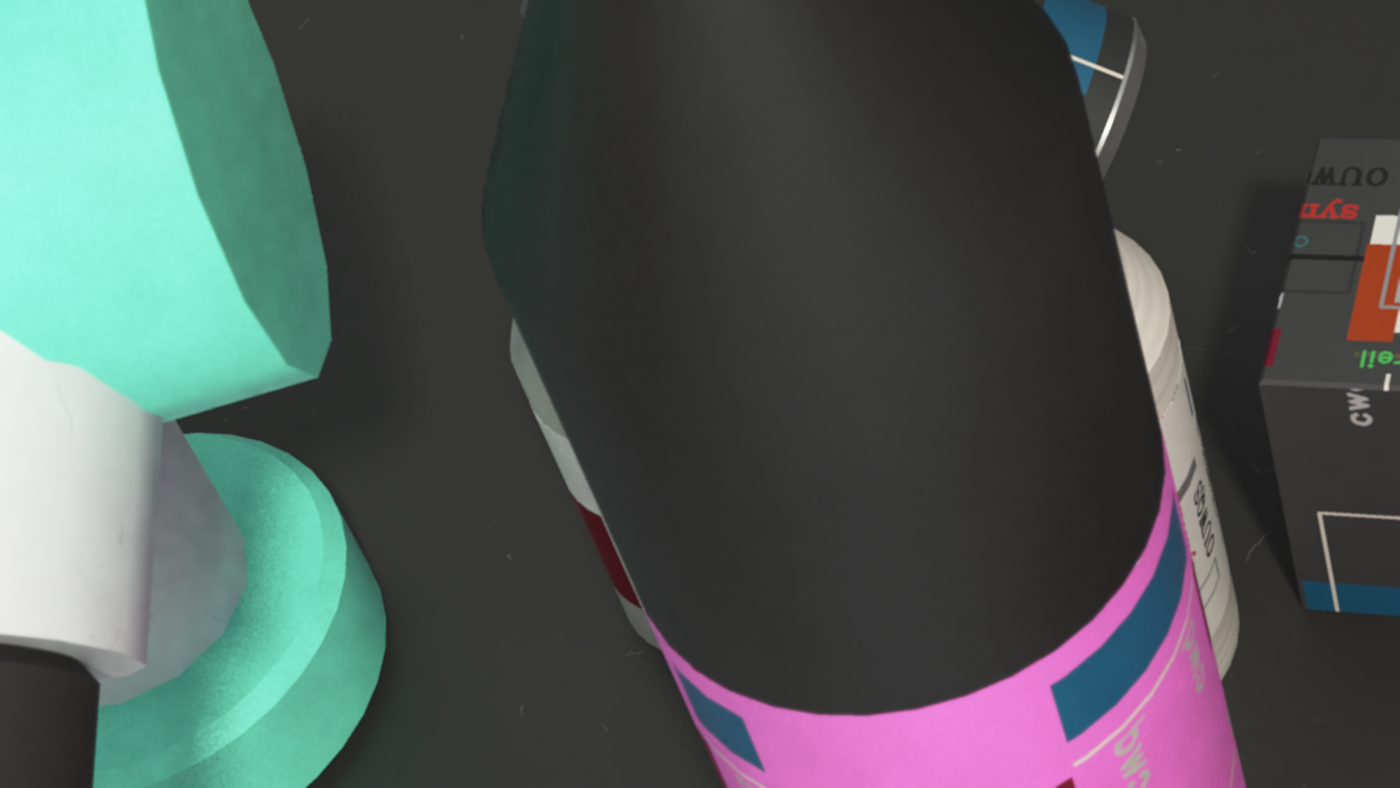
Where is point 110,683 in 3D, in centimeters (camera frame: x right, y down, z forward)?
(-12.9, 6.3, 66.0)

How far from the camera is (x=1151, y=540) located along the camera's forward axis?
0.47 meters

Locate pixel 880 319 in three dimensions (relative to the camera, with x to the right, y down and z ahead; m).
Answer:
(0.024, -0.010, 0.399)

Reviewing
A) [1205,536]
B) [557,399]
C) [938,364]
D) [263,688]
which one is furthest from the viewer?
[263,688]

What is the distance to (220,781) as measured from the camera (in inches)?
25.96

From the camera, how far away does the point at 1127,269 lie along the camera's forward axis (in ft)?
1.88

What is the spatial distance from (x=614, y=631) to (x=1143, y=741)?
0.735 feet

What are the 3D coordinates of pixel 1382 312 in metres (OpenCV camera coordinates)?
(0.134, -0.016, 0.593)

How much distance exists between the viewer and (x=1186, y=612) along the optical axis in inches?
19.17

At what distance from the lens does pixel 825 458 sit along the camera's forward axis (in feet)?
1.36

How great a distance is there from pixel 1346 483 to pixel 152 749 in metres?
0.26

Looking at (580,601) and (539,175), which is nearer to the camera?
(539,175)

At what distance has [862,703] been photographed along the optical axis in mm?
454

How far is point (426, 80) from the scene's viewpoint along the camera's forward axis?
84.3 cm

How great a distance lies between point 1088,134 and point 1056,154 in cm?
1.7

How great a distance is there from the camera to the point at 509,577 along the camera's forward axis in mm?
708

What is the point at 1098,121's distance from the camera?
0.66 meters

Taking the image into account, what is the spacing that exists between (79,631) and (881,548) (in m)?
0.12

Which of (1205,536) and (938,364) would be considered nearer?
(938,364)

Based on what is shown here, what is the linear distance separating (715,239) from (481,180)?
41.8 centimetres

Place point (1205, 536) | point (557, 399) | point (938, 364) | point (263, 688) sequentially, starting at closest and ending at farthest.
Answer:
point (938, 364) < point (557, 399) < point (1205, 536) < point (263, 688)

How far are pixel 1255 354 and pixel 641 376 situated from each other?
1.035 ft

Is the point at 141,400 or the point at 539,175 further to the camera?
the point at 141,400
